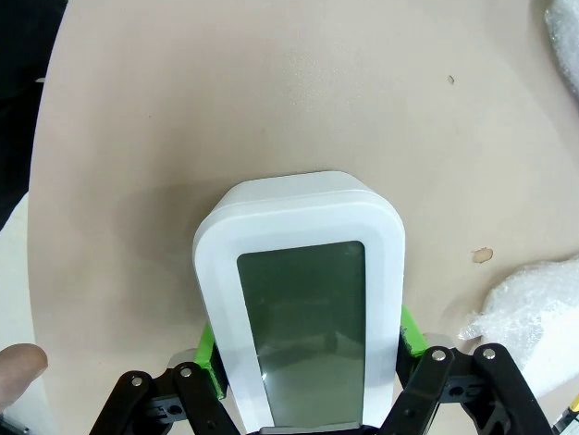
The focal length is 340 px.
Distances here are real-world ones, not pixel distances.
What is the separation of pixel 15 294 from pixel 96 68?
5.001 ft

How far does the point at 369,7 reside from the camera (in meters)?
0.120

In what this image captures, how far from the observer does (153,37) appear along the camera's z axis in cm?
11.5

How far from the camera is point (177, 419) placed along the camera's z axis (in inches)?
3.85

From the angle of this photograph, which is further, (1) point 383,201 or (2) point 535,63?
(2) point 535,63

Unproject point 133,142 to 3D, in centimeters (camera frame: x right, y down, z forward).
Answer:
(-6.6, -3.2, 12.9)

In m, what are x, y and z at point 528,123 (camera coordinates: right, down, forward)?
(0.130, -0.051, 0.144)

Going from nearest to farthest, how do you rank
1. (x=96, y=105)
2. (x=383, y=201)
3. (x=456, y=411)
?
(x=383, y=201)
(x=96, y=105)
(x=456, y=411)

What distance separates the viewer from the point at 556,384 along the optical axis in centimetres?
15.5

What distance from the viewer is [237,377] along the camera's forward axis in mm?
117

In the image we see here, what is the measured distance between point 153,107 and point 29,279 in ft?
0.396

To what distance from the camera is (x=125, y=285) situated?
0.151 m

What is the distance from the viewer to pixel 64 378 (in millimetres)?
170

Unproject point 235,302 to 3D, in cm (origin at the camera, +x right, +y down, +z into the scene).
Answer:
(-1.8, 2.7, 10.5)

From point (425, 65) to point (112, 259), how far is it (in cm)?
17.2

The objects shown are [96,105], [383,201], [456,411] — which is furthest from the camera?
[456,411]

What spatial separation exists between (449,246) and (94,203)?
17.7 centimetres

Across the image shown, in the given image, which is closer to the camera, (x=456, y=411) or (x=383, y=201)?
(x=383, y=201)

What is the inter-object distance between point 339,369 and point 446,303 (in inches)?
3.67

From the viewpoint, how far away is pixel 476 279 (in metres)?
0.174

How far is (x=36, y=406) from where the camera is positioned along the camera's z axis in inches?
51.86

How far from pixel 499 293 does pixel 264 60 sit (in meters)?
0.174
